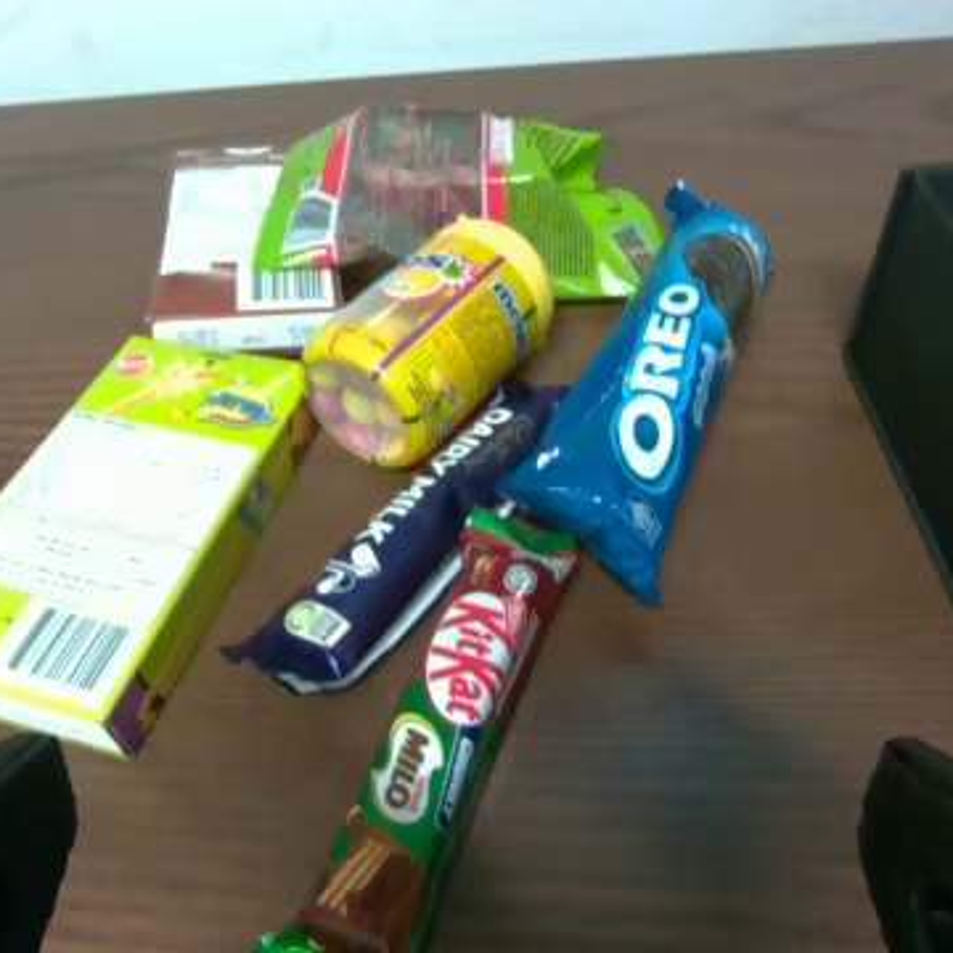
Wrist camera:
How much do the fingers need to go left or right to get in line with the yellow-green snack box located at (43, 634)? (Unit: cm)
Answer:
About 11.6 centimetres left.
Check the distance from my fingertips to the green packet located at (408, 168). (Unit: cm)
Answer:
That's about 35.1 centimetres.
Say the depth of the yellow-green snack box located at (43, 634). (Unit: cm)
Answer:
Roughly 23.9 centimetres.
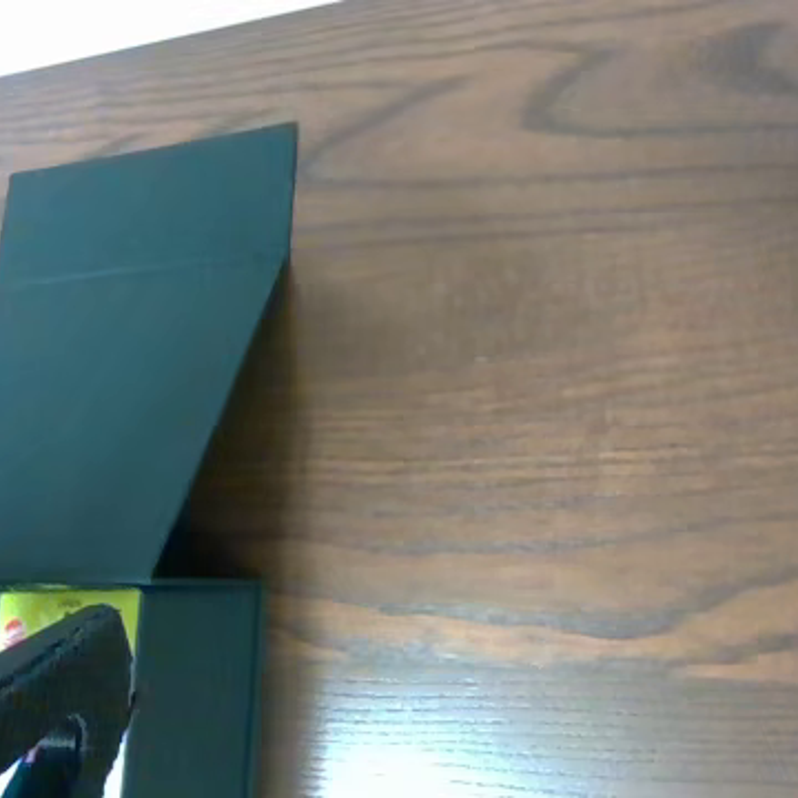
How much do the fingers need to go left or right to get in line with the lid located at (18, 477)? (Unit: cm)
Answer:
About 20.0 centimetres left.
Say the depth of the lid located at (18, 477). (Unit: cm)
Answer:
Roughly 31.5 centimetres.
